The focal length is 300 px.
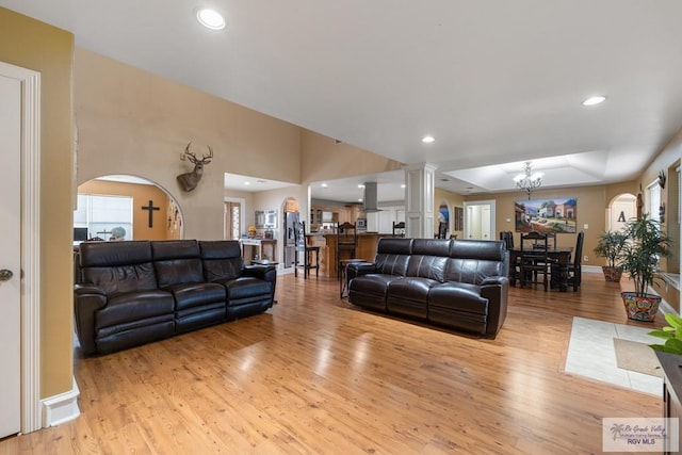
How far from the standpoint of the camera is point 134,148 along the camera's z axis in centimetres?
511

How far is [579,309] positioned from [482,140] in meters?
2.82

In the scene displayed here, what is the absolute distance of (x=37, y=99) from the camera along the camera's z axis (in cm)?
171

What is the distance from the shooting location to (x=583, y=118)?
322 centimetres

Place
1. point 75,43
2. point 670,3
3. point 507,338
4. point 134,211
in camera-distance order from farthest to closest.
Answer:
point 134,211 > point 507,338 > point 75,43 > point 670,3

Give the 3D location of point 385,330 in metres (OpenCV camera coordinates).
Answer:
(0.50, 1.16, 3.40)

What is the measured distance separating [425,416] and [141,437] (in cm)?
164

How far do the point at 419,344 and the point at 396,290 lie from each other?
91cm

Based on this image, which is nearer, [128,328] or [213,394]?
[213,394]

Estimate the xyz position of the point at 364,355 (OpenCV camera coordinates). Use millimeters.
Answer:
(217, 1160, 2740)

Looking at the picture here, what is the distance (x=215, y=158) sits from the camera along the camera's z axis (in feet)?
20.6

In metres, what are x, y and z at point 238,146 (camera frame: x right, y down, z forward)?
(-2.28, -1.79, 6.69)

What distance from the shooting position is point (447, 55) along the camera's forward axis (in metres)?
2.11

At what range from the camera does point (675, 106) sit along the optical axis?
2.88 m

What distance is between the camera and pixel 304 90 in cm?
266

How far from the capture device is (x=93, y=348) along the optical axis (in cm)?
266

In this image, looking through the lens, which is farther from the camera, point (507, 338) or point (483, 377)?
point (507, 338)

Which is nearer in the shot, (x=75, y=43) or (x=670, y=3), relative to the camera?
(x=670, y=3)

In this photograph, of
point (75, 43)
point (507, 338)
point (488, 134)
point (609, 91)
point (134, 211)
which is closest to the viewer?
point (75, 43)

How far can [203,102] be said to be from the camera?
6.07 meters

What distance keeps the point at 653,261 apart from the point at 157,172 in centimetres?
749

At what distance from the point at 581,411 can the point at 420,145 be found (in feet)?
11.4

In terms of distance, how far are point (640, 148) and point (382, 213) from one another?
8.65 m
